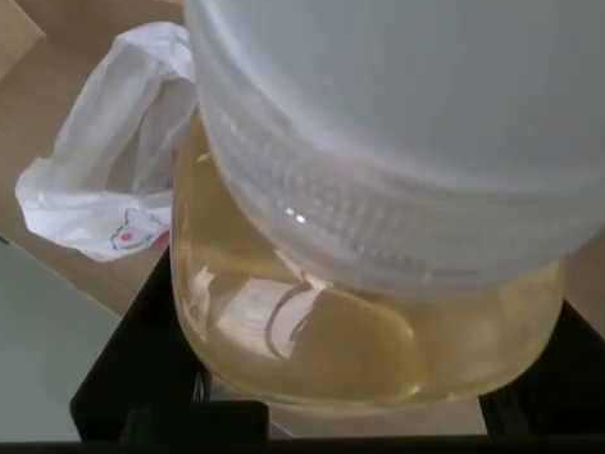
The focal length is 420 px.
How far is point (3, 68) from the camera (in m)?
0.746
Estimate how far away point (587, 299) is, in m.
0.388
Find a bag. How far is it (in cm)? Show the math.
Location: (128, 103)
Opposite edges: (83, 251), (131, 30)
Apparent span = sqrt((131 - 83)**2 + (251 - 30)**2) = 226 px
Actual span ~ 29.6 cm
Depth = focal length * actual span / apparent span = 420 * 29.6 / 226 = 55.0 cm
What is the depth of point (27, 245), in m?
0.559
